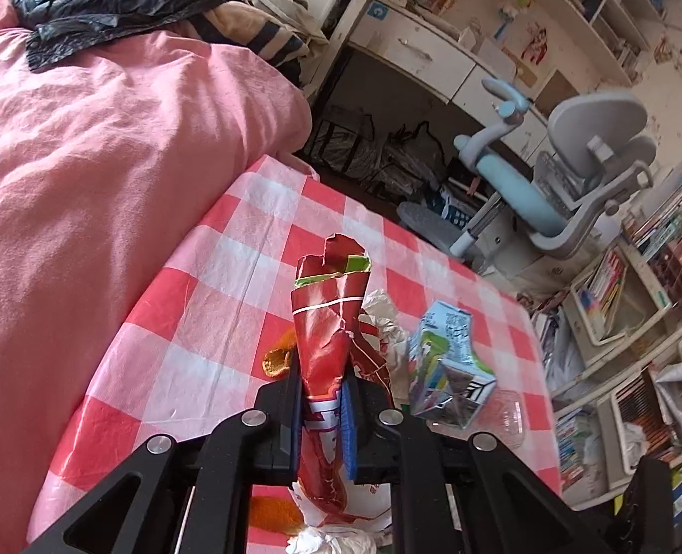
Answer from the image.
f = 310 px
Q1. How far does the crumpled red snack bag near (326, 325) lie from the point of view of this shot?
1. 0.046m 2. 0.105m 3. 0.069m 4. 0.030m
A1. 2. 0.105m

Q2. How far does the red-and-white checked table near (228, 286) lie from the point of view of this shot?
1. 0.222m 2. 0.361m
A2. 1. 0.222m

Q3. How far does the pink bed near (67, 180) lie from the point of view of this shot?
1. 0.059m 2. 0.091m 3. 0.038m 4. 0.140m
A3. 4. 0.140m

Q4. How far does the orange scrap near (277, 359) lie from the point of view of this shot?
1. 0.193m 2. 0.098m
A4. 1. 0.193m

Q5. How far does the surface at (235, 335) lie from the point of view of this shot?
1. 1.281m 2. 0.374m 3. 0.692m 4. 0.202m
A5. 4. 0.202m

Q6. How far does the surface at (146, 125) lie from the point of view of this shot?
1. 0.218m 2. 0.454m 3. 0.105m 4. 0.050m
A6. 1. 0.218m

